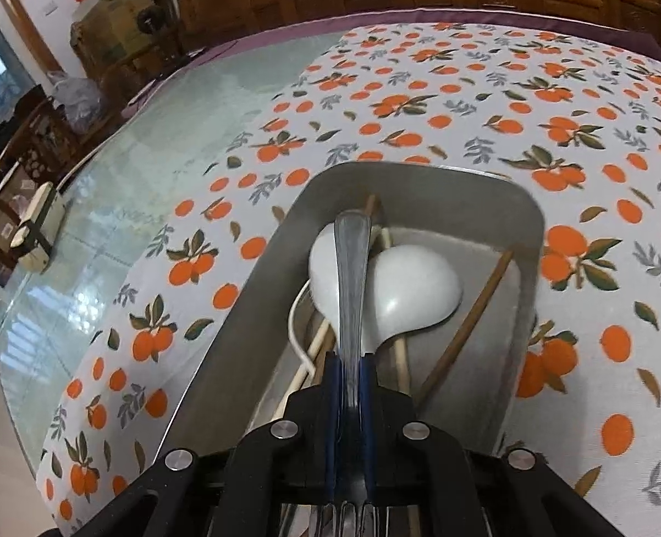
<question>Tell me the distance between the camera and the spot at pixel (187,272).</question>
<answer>10.2 inches</answer>
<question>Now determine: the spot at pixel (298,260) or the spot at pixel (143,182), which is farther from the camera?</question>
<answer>The spot at pixel (143,182)</answer>
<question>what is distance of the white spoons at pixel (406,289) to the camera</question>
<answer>6.5 inches</answer>
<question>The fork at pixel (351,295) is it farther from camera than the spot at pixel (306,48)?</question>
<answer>No</answer>
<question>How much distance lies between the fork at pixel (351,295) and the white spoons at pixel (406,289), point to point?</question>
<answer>1.2 inches</answer>
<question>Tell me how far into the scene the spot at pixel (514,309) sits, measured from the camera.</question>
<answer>6.3 inches</answer>
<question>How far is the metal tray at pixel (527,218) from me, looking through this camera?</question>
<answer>5.5 inches</answer>
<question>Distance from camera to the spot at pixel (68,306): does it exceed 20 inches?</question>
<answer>No</answer>
